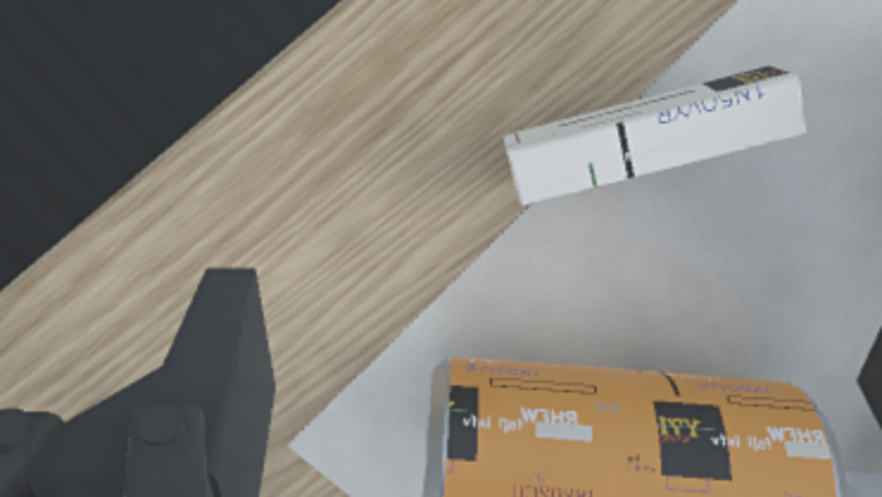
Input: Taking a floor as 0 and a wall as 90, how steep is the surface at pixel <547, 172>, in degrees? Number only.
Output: 0
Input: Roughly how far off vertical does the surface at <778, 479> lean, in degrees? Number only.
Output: 46
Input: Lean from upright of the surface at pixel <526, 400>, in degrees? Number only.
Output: 18
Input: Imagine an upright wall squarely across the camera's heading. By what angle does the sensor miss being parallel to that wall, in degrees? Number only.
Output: 72
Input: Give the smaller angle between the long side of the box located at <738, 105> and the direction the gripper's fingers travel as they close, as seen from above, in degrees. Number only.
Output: 15
